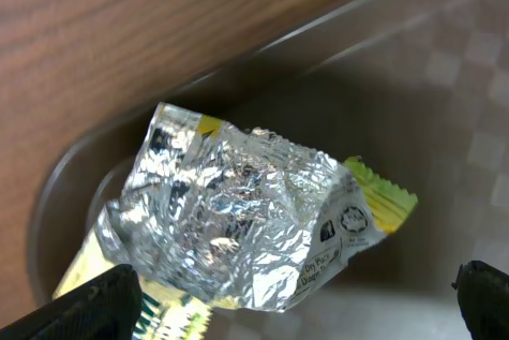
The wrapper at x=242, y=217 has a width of 2in.
